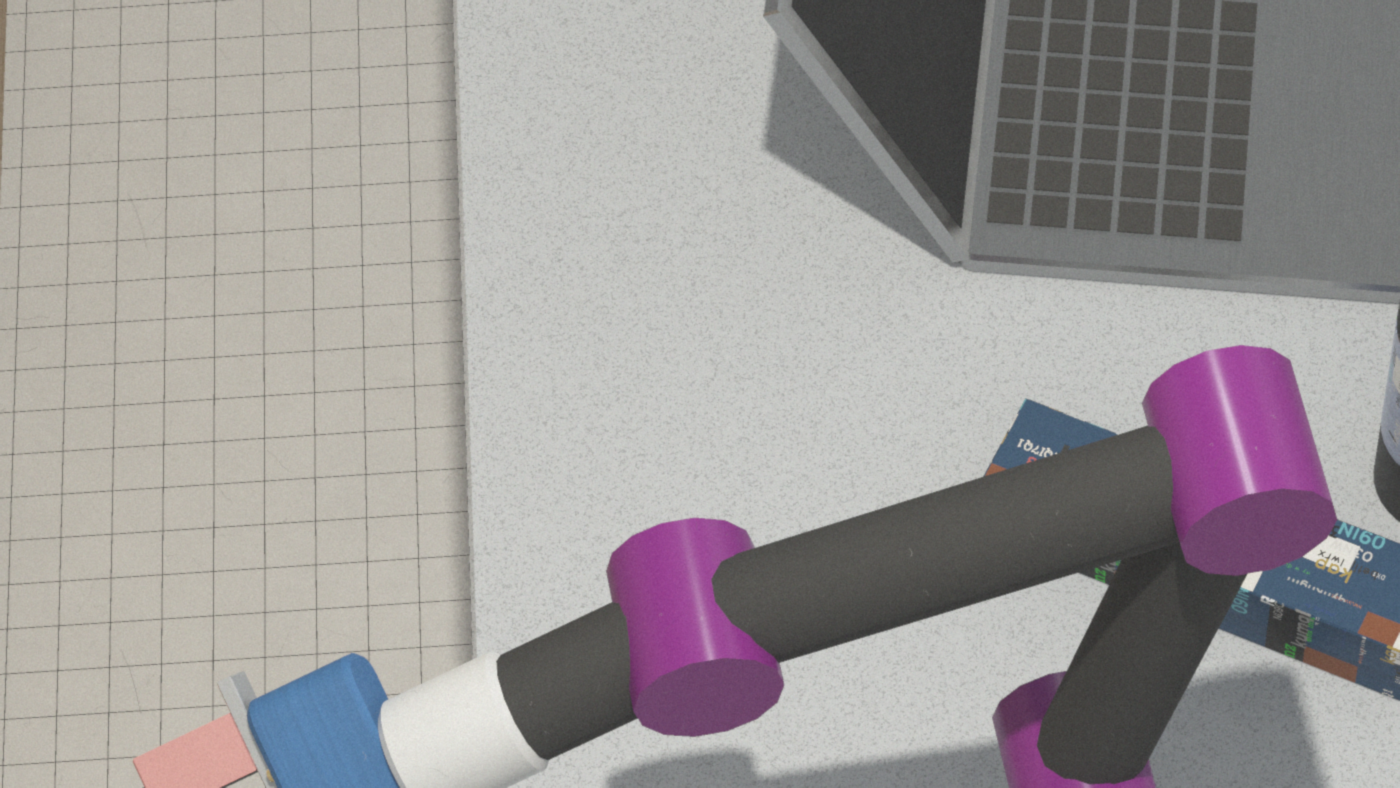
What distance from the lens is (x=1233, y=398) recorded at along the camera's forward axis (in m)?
1.622

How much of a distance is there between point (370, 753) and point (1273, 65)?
24.23 inches

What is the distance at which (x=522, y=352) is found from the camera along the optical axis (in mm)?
2071

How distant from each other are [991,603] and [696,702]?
0.321 metres

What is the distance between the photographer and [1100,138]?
6.906 ft

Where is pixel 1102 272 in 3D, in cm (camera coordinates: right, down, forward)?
(17.5, -5.3, 207.2)

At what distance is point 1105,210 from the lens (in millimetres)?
2084

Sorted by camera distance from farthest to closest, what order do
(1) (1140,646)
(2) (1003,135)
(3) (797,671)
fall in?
(2) (1003,135), (3) (797,671), (1) (1140,646)

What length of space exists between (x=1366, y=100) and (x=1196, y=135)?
3.07 inches

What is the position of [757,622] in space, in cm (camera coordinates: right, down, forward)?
(2.0, 8.1, 168.3)

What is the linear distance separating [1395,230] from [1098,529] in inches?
18.89

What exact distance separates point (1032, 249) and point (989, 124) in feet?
0.229

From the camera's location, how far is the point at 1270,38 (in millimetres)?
2132

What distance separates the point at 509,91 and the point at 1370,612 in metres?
0.472

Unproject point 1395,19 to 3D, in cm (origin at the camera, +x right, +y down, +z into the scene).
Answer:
(31.2, -16.8, 213.6)

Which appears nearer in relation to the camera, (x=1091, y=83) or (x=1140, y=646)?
(x=1140, y=646)

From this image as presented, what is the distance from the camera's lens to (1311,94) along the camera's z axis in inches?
83.26

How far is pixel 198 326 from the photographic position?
290.3 centimetres

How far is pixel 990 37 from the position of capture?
2.138 metres

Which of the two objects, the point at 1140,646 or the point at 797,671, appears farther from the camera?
the point at 797,671

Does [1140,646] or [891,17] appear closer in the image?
[1140,646]

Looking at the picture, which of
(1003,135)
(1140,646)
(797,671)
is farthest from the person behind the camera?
(1003,135)

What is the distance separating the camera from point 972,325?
6.789 ft
